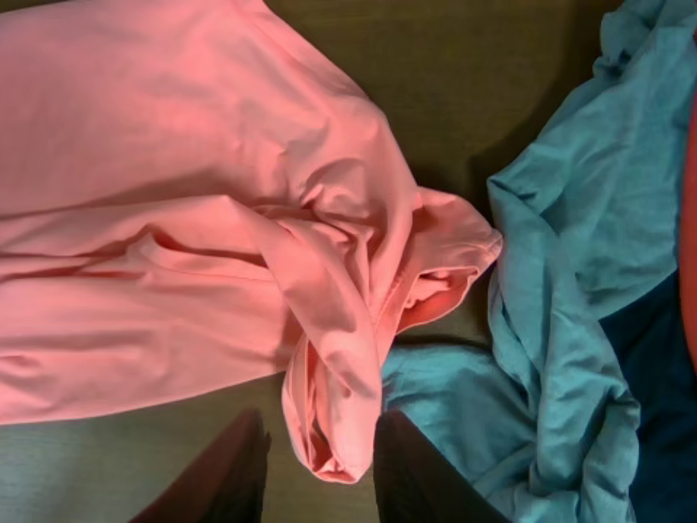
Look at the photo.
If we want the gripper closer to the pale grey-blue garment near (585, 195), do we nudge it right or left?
Right

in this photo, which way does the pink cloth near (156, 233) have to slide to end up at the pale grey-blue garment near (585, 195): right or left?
Right

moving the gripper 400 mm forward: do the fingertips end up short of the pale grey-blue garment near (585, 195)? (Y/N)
N

